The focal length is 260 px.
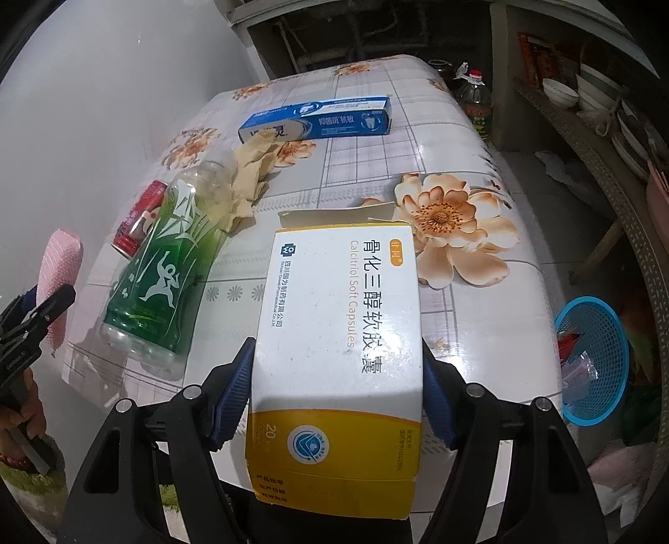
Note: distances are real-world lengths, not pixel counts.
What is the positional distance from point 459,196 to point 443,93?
25.0cm

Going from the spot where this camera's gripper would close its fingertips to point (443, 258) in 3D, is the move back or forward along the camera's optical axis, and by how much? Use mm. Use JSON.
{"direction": "forward", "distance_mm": 35}

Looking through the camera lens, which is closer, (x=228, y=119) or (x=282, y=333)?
(x=282, y=333)

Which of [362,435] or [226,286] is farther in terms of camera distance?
[226,286]

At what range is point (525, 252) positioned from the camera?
0.152 meters

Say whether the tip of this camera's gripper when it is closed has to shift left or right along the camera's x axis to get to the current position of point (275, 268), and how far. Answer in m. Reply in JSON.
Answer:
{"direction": "left", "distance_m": 0.027}

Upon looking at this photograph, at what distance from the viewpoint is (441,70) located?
2.429 ft

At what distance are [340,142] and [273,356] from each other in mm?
253

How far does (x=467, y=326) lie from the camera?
0.453ft

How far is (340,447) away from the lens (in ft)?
0.253

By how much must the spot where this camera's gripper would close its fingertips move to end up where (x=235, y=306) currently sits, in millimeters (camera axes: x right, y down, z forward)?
(-76, -14, 63)

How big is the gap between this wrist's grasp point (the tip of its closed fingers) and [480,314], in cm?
9.3

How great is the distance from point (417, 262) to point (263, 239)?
0.428ft

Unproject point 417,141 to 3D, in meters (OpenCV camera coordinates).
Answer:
(0.091, -0.144, 0.235)

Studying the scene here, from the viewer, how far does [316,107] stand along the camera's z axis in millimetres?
265

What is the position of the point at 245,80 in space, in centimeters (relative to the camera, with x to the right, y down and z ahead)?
(-35.2, -80.8, 78.9)

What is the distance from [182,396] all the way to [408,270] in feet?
0.324

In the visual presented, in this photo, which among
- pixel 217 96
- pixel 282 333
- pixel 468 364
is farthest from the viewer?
pixel 217 96

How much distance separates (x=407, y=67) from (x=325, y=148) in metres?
0.348

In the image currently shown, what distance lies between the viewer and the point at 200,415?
2.50 inches

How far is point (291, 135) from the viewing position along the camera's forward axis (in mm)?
287

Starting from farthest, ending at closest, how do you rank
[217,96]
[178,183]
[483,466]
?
[217,96] → [178,183] → [483,466]

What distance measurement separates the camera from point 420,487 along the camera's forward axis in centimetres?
10.1

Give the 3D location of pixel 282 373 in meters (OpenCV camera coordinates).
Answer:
(-0.019, 0.037, 0.095)

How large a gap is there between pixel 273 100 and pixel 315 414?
0.528 m

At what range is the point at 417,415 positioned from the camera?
0.077 meters

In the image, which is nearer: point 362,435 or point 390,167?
point 362,435
